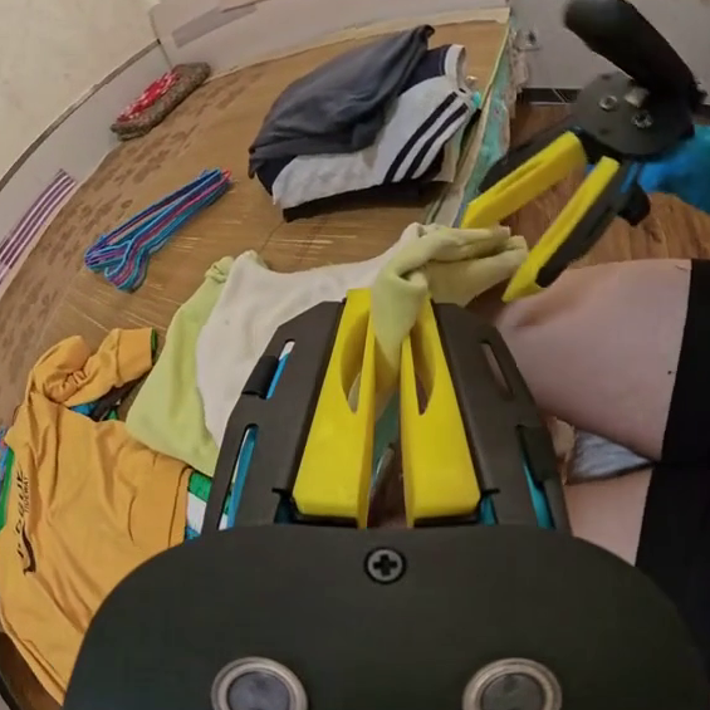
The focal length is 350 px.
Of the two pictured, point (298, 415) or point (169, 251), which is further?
point (169, 251)

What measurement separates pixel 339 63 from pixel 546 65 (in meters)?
1.318

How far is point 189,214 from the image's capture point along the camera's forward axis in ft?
2.351

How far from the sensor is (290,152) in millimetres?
481

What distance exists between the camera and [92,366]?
1.820 feet

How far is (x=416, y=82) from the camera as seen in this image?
394 mm

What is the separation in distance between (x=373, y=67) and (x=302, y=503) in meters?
0.519

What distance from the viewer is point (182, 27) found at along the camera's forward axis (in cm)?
131.2

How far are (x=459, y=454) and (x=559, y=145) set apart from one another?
225 millimetres

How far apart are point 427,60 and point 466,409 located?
56.0 centimetres

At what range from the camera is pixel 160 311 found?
607 mm

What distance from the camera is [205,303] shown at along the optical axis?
471 mm

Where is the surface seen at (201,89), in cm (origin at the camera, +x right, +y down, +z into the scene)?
(-84.8, -130.9, 140.7)

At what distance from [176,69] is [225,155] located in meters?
1.389

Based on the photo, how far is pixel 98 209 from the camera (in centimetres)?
110.7

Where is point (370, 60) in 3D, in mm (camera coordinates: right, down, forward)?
(9, -406, 383)

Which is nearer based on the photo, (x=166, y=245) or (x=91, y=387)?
(x=91, y=387)

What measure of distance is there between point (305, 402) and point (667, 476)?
12.54 inches

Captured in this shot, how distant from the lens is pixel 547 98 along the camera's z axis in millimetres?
1220

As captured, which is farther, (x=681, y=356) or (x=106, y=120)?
(x=106, y=120)

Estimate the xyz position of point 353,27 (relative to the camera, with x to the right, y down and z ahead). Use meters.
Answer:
(-0.053, -1.378, 1.089)

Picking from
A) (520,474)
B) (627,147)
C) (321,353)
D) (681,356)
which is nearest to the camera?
(520,474)

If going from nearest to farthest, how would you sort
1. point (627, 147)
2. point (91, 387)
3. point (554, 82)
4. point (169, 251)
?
point (627, 147), point (91, 387), point (169, 251), point (554, 82)
